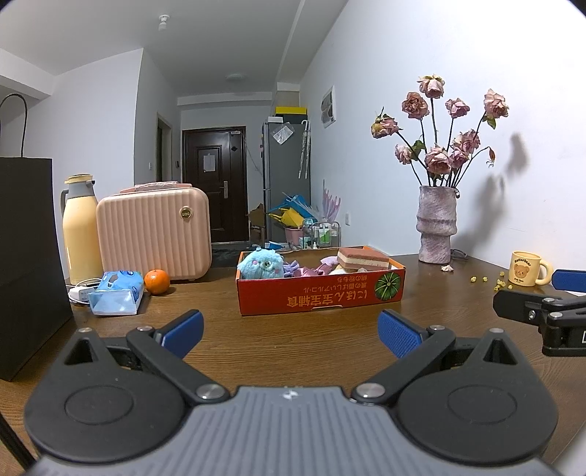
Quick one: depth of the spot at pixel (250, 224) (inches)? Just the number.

194.4

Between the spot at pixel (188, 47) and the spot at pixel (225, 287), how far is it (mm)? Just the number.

3164

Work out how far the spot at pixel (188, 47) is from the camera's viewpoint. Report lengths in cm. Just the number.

241.4

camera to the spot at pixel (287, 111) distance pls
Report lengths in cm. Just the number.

320.9

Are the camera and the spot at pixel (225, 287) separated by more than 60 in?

nope

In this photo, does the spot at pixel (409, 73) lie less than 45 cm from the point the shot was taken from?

nope

